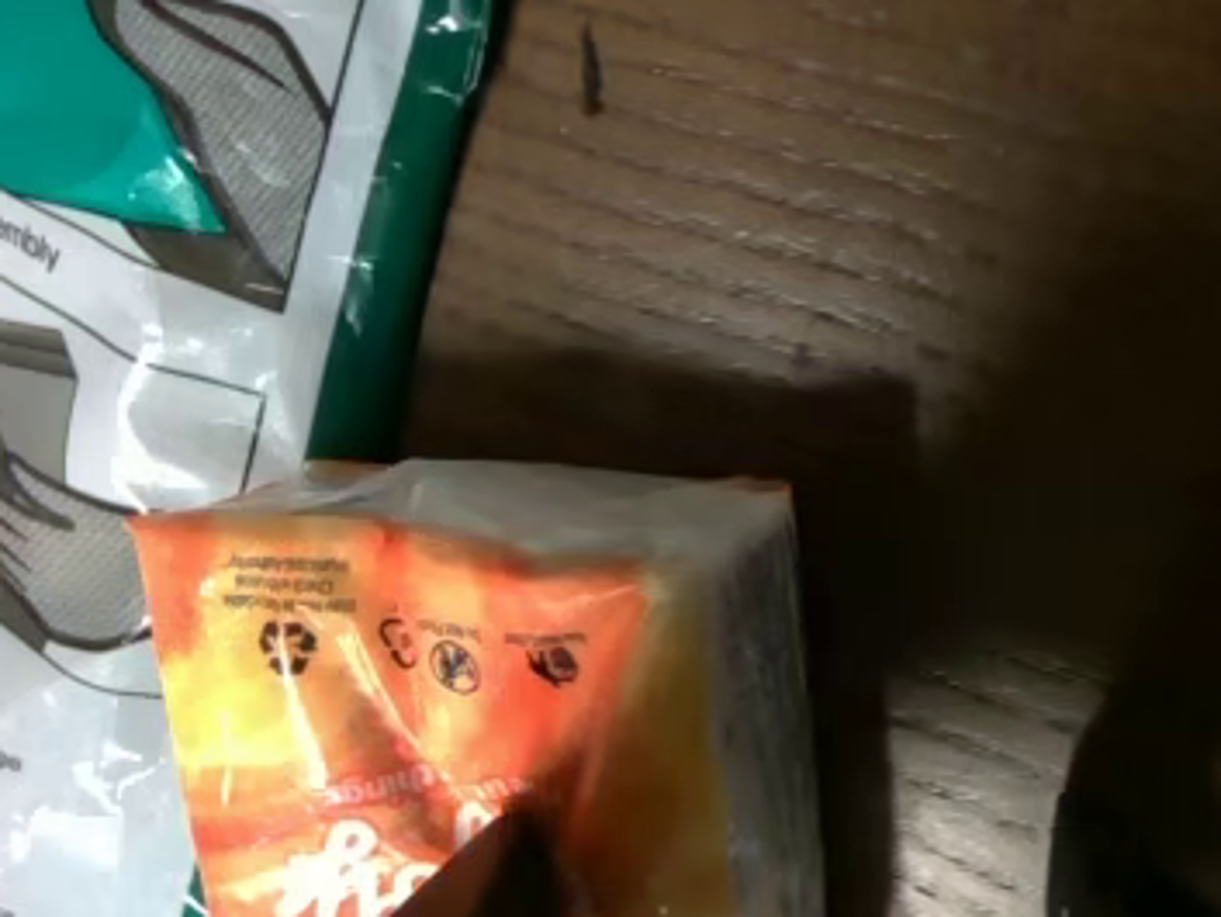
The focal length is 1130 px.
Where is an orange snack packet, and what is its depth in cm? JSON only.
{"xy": [461, 634], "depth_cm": 8.0}
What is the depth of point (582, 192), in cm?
9.8
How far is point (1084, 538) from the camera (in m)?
0.090
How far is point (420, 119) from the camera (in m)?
0.093
